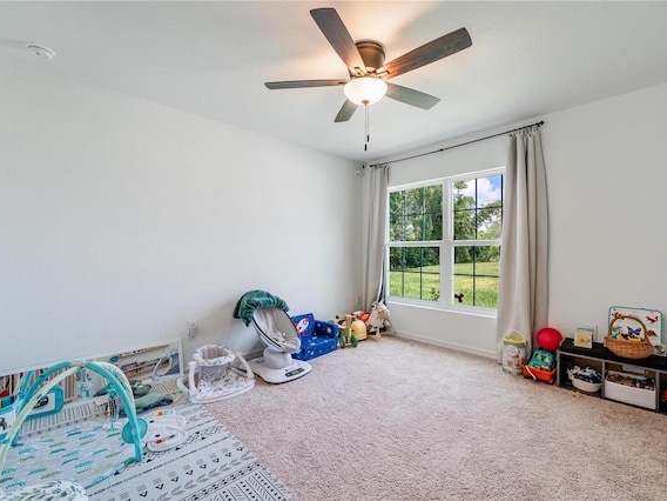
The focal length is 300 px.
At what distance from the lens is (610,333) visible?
2.44 metres

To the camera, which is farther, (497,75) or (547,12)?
(497,75)

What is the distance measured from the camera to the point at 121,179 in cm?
260

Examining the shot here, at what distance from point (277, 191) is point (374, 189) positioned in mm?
1488

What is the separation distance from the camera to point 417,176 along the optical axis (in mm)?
3905

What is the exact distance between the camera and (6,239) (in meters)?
2.17

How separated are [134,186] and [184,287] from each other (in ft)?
3.30

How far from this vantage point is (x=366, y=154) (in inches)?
164

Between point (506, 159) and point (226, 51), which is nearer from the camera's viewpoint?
point (226, 51)

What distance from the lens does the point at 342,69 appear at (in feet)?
7.12

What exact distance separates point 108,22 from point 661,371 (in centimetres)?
433

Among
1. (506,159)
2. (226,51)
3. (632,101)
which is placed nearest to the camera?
(226,51)

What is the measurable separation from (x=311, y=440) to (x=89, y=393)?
187 cm

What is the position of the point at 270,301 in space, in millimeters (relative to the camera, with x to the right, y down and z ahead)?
(-667, 550, 3207)

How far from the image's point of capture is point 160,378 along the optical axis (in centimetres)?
272

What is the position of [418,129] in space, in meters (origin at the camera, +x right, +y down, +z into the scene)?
(0.96, -1.35, 3.26)

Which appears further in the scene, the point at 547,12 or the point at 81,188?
the point at 81,188

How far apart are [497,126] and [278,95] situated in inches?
91.7

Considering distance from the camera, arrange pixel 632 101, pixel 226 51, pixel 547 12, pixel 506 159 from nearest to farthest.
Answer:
pixel 547 12 < pixel 226 51 < pixel 632 101 < pixel 506 159

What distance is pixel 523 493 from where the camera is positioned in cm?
143

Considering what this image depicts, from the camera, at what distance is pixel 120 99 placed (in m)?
2.58

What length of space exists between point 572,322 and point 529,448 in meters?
1.54

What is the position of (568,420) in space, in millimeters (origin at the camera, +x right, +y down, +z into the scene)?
(1679, 1207, 2030)
